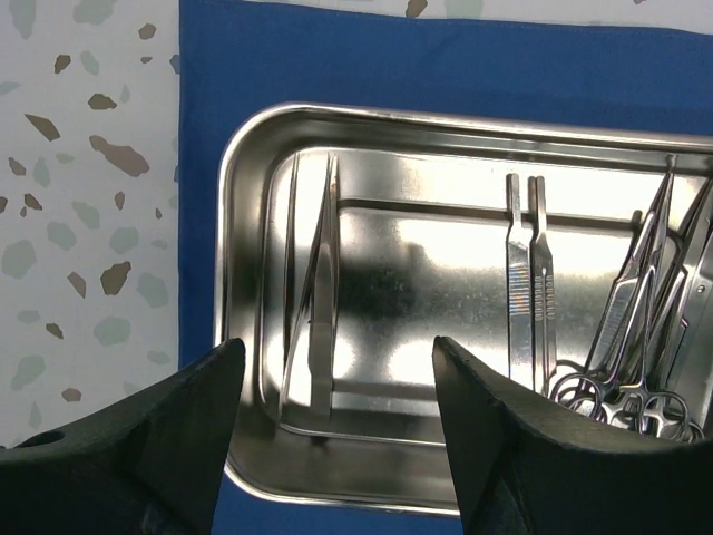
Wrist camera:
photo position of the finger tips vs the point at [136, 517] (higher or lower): higher
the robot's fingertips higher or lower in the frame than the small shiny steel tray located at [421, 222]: lower
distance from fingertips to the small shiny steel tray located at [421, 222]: 3 in
